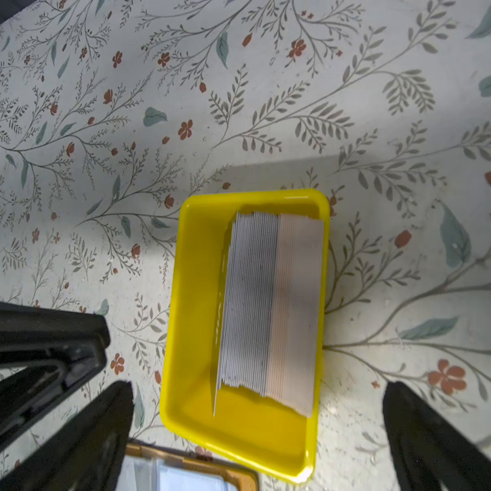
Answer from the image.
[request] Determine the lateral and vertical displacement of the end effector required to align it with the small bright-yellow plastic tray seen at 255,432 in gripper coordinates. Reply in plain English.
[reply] The in-plane displacement from the gripper axis to the small bright-yellow plastic tray seen at 255,432 amounts to 0.1 cm to the left and 6.9 cm down.
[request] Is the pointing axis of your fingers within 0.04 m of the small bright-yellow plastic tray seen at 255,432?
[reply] Nope.
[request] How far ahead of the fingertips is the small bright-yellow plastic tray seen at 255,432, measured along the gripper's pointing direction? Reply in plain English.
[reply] The along-axis distance from the fingertips to the small bright-yellow plastic tray seen at 255,432 works out to 2.9 cm.
